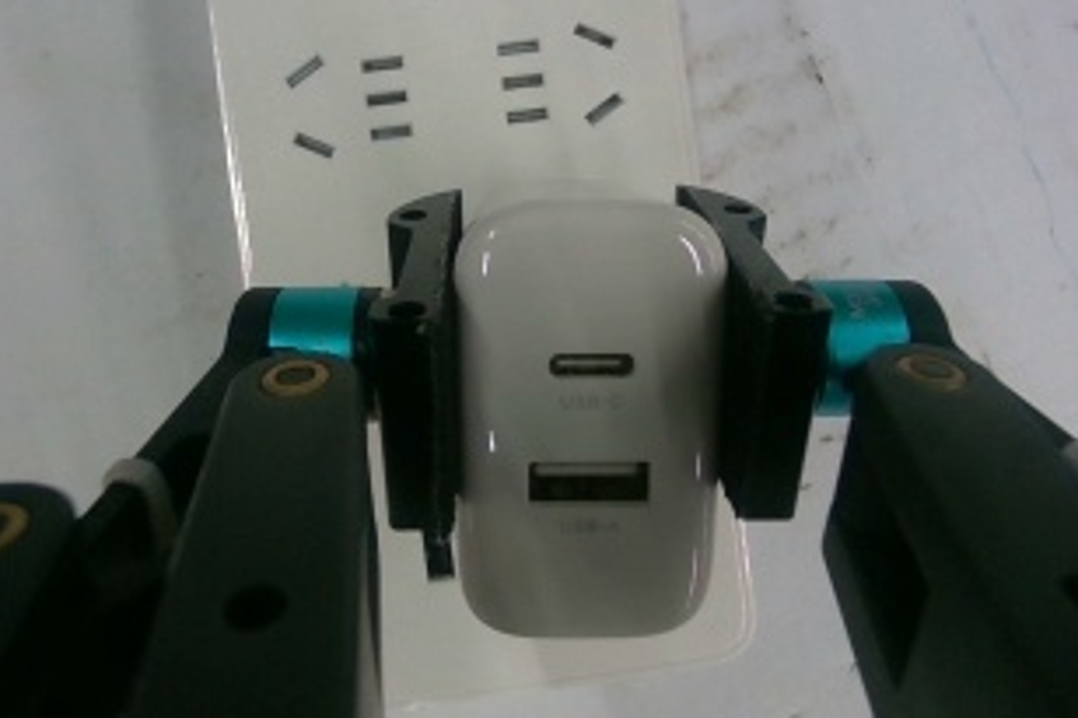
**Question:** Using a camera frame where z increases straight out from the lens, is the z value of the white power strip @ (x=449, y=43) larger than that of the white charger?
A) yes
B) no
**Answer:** A)

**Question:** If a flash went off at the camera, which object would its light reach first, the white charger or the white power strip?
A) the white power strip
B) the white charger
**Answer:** B)

